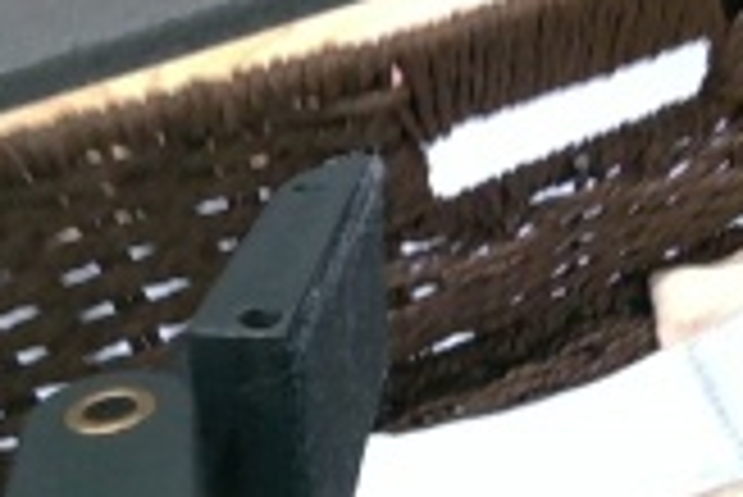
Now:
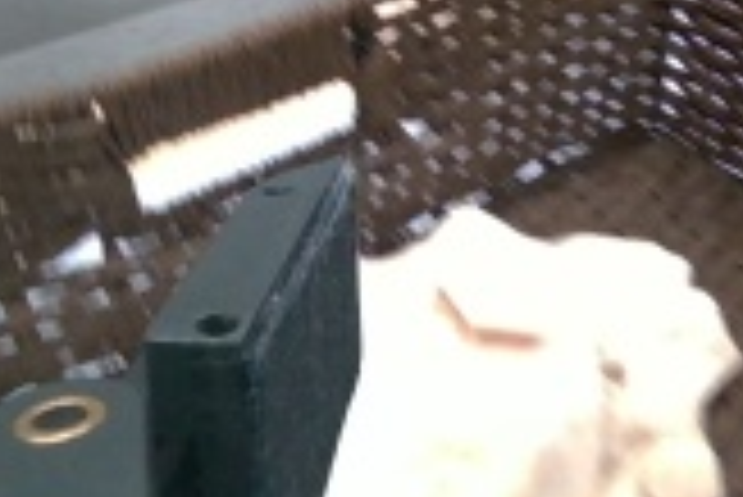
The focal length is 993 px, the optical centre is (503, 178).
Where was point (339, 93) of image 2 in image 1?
[694, 55]
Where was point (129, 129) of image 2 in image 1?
[434, 102]
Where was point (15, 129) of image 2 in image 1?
[293, 102]
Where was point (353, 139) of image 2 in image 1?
[702, 114]
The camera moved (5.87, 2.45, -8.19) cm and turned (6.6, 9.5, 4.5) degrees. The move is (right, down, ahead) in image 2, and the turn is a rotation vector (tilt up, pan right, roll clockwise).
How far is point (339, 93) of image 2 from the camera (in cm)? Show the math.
In image 1: (694, 55)
Lens distortion: small
Corrected for the turn = (694, 55) rotated by (-6.6, -9.5, -4.5) degrees = (521, 163)
Parallax in x = 521 - 339 = 182 px
Pixels from centre = 521 - 503 = 18 px
Depth = (focal length × move right - pixels from centre × move ahead) / parallax = (993 × 5.87 - 18 × (-8.19)) / 182 = (5828.91 - (-147.42)) / 182 = 5976.33 / 182 = 32.8 cm
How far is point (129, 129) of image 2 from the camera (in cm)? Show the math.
In image 1: (434, 102)
Lens distortion: small
Corrected for the turn = (434, 102) rotated by (-6.6, -9.5, -4.5) degrees = (264, 229)
Parallax in x = 264 - 129 = 135 px
Pixels from centre = 264 - 503 = -239 px
Depth = (focal length × move right - pixels from centre × move ahead) / parallax = (993 × 5.87 - (-239) × (-8.19)) / 135 = (5828.91 - 1957.41) / 135 = 3871.5 / 135 = 28.7 cm
